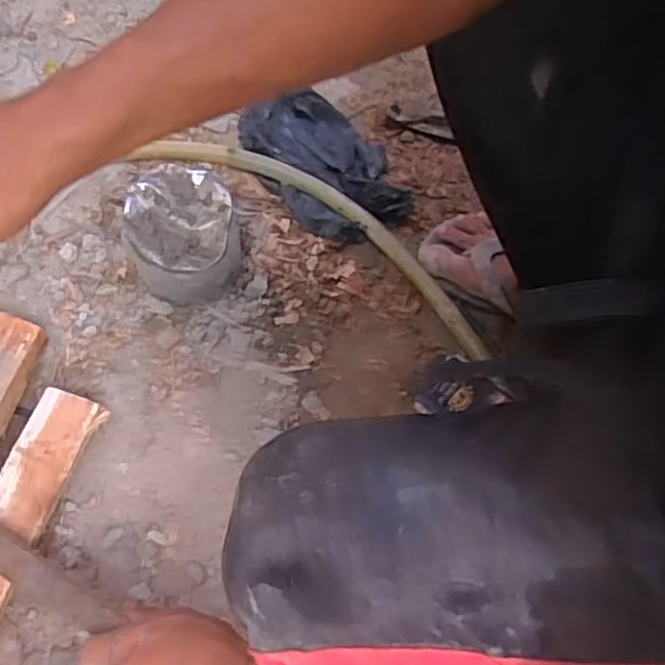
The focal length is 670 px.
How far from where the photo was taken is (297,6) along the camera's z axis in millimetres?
280

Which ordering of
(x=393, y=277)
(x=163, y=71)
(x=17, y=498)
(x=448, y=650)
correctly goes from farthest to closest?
1. (x=393, y=277)
2. (x=17, y=498)
3. (x=448, y=650)
4. (x=163, y=71)

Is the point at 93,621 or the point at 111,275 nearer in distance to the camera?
the point at 93,621

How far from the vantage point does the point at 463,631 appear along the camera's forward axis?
30.4cm

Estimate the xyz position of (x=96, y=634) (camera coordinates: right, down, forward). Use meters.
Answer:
(-0.190, 0.243, 0.515)

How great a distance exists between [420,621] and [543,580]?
66 mm

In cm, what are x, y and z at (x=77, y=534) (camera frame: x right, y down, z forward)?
(-24.8, 19.6, 62.5)

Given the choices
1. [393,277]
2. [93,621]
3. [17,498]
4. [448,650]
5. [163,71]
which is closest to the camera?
[163,71]

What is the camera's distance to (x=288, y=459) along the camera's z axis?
315mm

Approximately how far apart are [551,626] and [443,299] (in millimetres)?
443

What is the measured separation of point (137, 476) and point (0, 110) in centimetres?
45.3

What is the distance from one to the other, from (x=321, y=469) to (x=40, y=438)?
0.413 meters

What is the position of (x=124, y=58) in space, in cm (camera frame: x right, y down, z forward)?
(-8.5, -11.2, 27.1)

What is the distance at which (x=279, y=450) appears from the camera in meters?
0.325

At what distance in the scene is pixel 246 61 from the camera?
285mm

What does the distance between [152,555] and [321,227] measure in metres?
0.384

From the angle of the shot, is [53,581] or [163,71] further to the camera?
[53,581]

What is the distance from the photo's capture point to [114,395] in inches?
26.72

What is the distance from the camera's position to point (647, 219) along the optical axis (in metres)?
0.398

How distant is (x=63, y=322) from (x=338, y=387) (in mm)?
298

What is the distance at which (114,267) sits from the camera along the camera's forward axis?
0.720m

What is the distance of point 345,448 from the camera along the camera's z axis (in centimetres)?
32.0

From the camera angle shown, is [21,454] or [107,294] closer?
[21,454]
